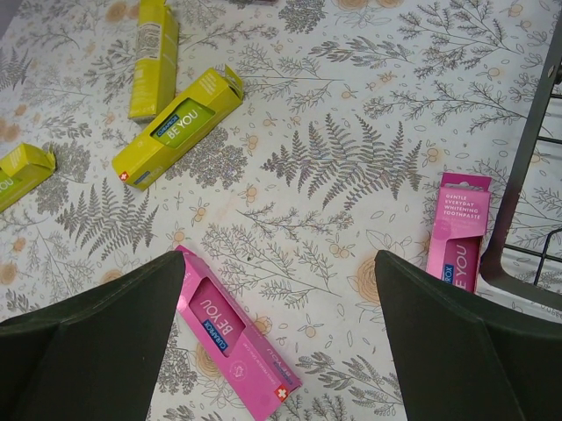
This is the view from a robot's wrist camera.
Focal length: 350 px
**Please find the distance between the pink box at (258, 374) and the gripper's fingertips.**
7 inches away.

**The yellow toothpaste box at (28, 166), left or right of the fingertips, and how much?**
Looks like 13 inches to the left.

**Right or left: which way to slide the gripper toward the dish rack at (493, 271)?**
Right, judging by the image.

**How far in front of the end effector tip, along its axis, is the yellow toothpaste box at (28, 166)?**
Around 10 inches to go.

**Teleop check — nudging the hand 0.6 inches forward, would it still be short of the dish rack at (493, 271)? Write 1 for yes and 0 for no.**
1

